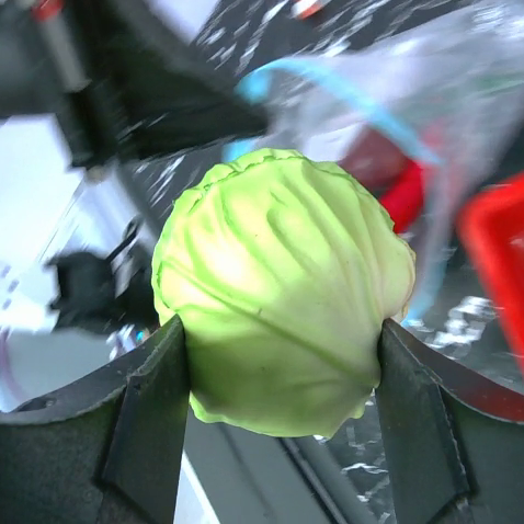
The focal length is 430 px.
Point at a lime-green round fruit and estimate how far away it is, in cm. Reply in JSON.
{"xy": [283, 295], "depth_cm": 11.6}
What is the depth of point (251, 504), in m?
0.443
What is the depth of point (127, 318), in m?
0.503
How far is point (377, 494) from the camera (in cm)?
37.5
